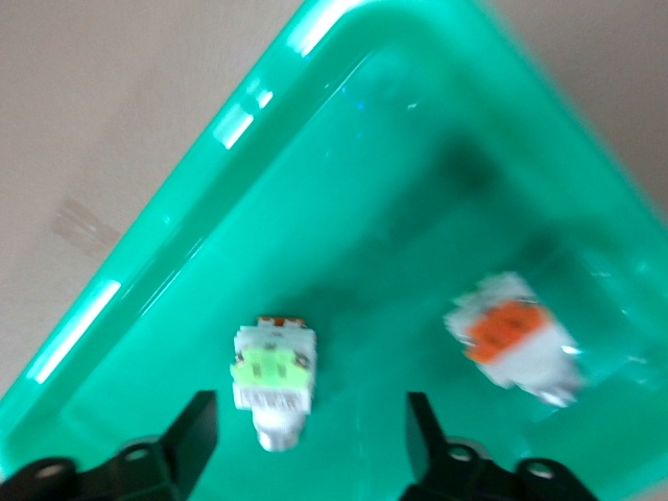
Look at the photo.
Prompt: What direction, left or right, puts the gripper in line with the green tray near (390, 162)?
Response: Pretty sure it's right.

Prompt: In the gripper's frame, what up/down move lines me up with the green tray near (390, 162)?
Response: It's 4.0 inches up in the gripper's frame.

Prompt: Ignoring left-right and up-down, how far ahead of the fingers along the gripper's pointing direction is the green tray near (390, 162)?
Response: 0.7 inches or so.

